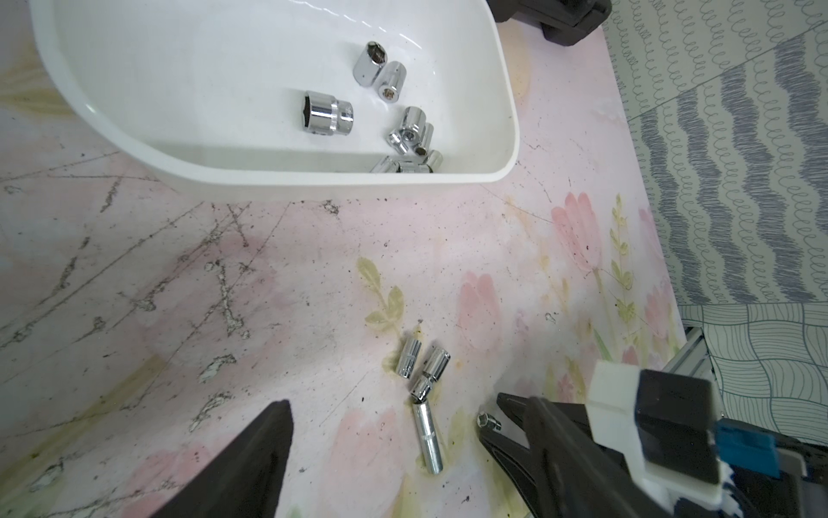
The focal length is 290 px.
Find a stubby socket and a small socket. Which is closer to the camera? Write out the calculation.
Stubby socket: pixel (326, 114), depth ≈ 20.1 cm
Small socket: pixel (392, 78), depth ≈ 23.6 cm
Depths: 20.1 < 23.6
Closer: stubby socket
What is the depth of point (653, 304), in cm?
45.6
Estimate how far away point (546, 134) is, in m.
0.379
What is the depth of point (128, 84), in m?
0.154
